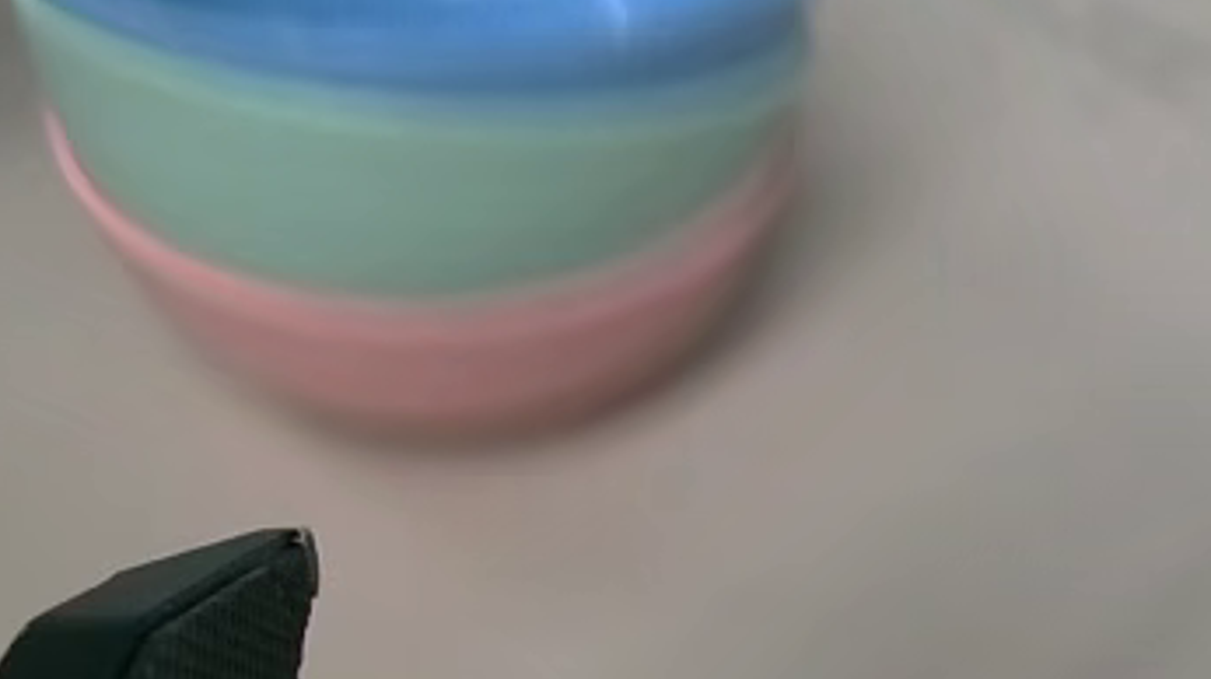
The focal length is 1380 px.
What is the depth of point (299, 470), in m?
0.253
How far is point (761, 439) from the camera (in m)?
0.267
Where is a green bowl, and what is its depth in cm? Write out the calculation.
Location: (414, 194)
Opposite edges: (62, 120), (742, 177)
Size in the image = √((742 − 62)² + (177 − 120)²) = 682 px
True size ≈ 10.7 cm
Distance from the camera = focal length × true size ÷ size in the image = 1380 × 10.7 ÷ 682 = 21.7 cm
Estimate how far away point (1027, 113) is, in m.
0.348
